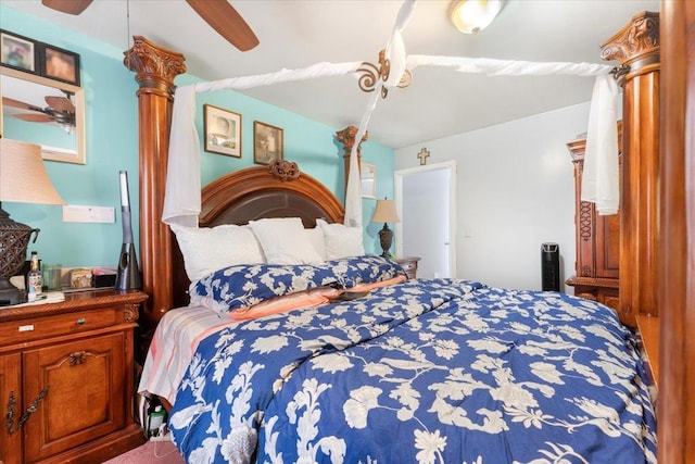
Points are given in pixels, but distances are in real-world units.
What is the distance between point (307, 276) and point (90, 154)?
60.9 inches

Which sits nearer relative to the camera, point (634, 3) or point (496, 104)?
point (634, 3)

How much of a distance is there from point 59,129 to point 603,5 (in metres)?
3.16

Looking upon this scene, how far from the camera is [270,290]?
66.0 inches

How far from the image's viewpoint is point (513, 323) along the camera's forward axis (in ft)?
4.80

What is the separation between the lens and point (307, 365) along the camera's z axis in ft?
3.20

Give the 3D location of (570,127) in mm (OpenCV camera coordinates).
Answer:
(2258, -1055, 3096)

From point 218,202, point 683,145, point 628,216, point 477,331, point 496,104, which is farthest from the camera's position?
point 496,104

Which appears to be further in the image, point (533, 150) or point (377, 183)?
point (377, 183)

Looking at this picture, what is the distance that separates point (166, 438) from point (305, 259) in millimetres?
1295

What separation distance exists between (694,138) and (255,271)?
1732mm

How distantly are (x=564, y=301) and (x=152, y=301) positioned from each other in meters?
2.49

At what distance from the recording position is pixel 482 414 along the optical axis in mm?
730

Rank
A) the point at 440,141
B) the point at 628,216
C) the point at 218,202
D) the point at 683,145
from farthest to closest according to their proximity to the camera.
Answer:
the point at 440,141 → the point at 218,202 → the point at 628,216 → the point at 683,145

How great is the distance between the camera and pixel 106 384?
1.57 metres

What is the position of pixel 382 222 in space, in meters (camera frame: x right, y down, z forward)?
(0.45, -0.12, 3.88)

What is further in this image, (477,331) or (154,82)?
(154,82)

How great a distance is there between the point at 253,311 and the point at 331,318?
1.46 ft

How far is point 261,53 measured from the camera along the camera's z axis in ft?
6.93

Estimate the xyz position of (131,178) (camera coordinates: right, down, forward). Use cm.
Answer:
(-145, -36, 206)

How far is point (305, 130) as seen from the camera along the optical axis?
326cm

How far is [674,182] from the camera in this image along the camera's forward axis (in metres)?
0.27

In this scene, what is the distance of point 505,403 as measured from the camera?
2.52ft
